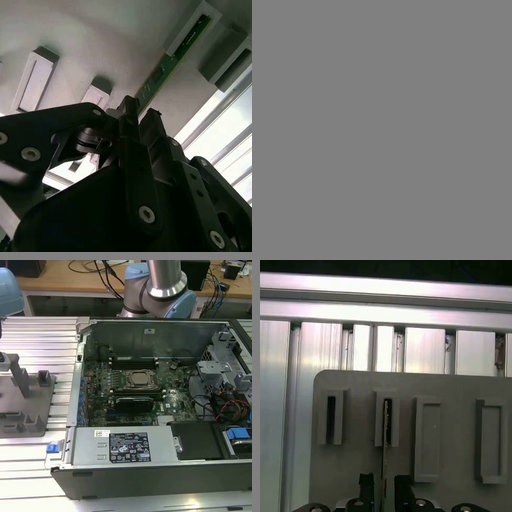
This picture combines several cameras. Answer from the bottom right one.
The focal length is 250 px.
Input: How far is the point at (281,270) from the counter at (260,408) (mm)? A rough figure will do.
Output: It comes to 1016 mm.
Input: Tell me the distance from the viewpoint to the tray at (451,389). Answer in mm. A rough figure will do.
Output: The tray at (451,389) sits about 188 mm away.
Input: Estimate the real-world distance between the tray at (451,389) and the point at (460,373). Answer in mm. A rough figure will do.
Output: approx 17 mm
Input: depth check: the point at (306,469) vs the point at (281,270), which is farther
Output: My answer is the point at (281,270).
Input: Estimate the distance that separates the point at (363,389) and the point at (443,497). Answer in mm. A rough figure will do.
Output: approx 98 mm
Input: Estimate the distance that separates the point at (331,459) and the point at (306,469). Answer in mm. A rough figure will do.
Output: Approximately 22 mm.
Input: Which would the camera see as farther away: the point at (363,389) or the point at (333,264)?
Output: Farther: the point at (333,264)
